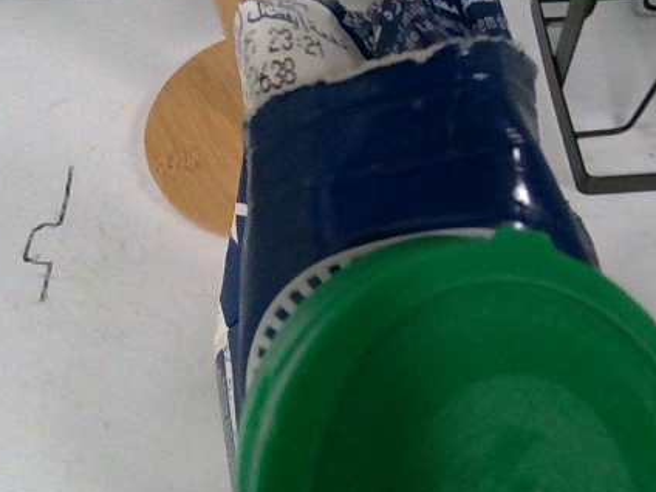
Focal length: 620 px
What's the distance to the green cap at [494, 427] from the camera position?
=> 61mm
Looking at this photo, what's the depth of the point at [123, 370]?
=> 255mm
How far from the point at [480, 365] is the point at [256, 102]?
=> 38mm
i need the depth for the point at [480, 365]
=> 61mm
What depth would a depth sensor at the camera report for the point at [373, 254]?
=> 64mm
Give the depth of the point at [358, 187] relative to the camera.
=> 66mm
